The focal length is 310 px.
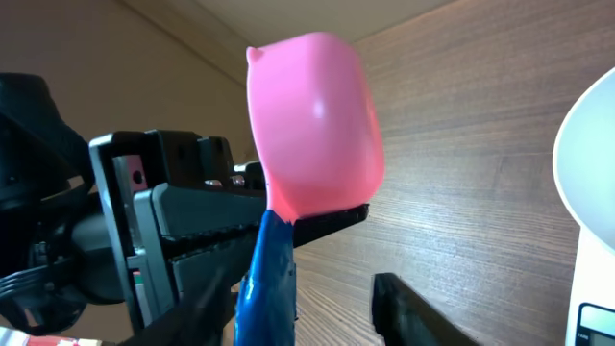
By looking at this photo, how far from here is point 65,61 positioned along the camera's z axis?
0.604m

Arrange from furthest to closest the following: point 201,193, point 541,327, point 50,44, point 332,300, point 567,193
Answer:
1. point 50,44
2. point 332,300
3. point 541,327
4. point 567,193
5. point 201,193

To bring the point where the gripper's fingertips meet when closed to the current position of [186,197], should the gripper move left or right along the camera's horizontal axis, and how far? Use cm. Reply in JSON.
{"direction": "left", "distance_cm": 4.4}

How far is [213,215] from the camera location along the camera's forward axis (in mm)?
119

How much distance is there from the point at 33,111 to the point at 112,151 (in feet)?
0.231

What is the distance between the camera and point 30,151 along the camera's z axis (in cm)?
15.8

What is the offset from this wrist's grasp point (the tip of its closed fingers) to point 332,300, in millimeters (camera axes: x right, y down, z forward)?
(40, 142, 336)

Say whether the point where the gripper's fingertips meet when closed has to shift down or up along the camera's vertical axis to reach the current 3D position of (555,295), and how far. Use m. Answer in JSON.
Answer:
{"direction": "down", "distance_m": 0.068}

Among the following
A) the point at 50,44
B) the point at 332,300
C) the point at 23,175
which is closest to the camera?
the point at 23,175

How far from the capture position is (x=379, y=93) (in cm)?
54.5

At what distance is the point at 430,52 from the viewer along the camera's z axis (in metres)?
0.495

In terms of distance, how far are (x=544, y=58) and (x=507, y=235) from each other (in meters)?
0.212

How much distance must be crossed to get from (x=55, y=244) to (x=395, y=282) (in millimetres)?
156

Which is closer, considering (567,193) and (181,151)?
(181,151)

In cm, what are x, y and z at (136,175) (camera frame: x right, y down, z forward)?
(-7.4, 0.1, 13.7)

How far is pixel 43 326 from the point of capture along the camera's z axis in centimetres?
15.9

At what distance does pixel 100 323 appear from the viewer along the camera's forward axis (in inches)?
24.90

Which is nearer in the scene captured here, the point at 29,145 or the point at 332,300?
the point at 29,145

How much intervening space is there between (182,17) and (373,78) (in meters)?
0.477

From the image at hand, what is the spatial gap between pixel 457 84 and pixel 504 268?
0.253 meters

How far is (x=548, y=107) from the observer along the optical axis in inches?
12.86

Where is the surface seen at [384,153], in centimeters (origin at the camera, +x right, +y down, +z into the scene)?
(12.3, -2.9, 47.6)

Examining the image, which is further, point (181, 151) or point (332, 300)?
point (332, 300)

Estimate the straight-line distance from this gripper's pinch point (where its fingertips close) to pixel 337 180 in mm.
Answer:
35

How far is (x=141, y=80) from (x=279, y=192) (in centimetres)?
71.0

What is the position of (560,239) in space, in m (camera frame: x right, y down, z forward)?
(0.226, 0.059, 0.272)

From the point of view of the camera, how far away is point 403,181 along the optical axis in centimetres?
42.8
